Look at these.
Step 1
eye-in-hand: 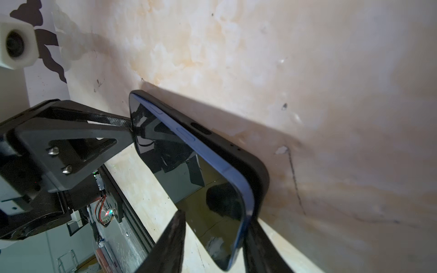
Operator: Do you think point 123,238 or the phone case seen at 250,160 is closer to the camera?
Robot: The phone case seen at 250,160.
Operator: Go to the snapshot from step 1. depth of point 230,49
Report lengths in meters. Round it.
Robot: 0.08 m.
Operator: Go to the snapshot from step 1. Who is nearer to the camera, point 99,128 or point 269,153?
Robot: Point 269,153.
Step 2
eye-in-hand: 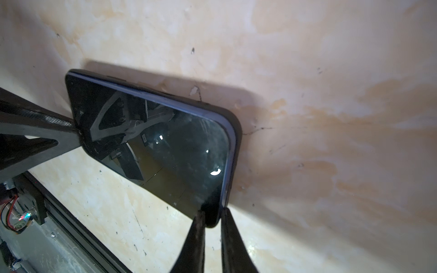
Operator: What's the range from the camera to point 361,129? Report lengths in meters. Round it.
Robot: 0.07 m.
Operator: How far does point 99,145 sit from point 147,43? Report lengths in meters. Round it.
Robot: 0.09 m.
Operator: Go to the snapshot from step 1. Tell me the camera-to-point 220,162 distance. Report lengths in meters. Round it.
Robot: 0.08 m.
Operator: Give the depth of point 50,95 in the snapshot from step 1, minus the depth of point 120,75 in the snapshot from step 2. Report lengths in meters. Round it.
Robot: 0.36 m.
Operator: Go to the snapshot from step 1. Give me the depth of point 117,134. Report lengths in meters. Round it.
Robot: 0.15 m.
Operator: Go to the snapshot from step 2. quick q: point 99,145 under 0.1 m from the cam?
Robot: No.
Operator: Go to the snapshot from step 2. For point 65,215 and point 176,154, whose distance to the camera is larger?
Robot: Point 65,215.
